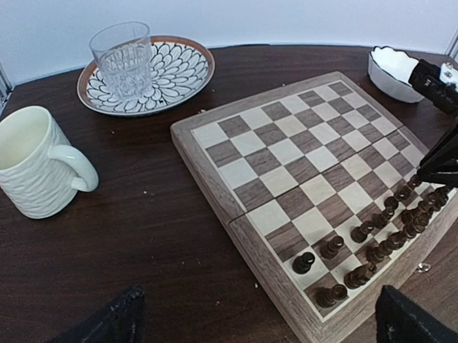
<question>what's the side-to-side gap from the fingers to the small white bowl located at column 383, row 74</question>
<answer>The lateral offset of the small white bowl located at column 383, row 74 from the gripper fingertips is 20.8 cm to the right.</answer>
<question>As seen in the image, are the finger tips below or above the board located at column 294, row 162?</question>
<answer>In the image, the finger tips are below the board located at column 294, row 162.</answer>
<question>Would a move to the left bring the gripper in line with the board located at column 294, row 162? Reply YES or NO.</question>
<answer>NO</answer>
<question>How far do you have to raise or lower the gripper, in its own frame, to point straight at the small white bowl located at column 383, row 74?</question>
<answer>The gripper's vertical error to the small white bowl located at column 383, row 74, expressed in its own frame, is 5.0 cm up.</answer>
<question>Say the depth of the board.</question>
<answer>The range from the camera to the board is 29.7 cm.</answer>
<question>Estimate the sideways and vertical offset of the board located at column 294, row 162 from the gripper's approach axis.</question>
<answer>The in-plane displacement from the gripper axis to the board located at column 294, row 162 amounts to 3.5 cm to the right and 3.6 cm down.</answer>
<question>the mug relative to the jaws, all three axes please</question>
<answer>In the tool frame, the mug is offset from the fingertips by 21.2 cm to the left, 0.0 cm up and 11.6 cm forward.</answer>
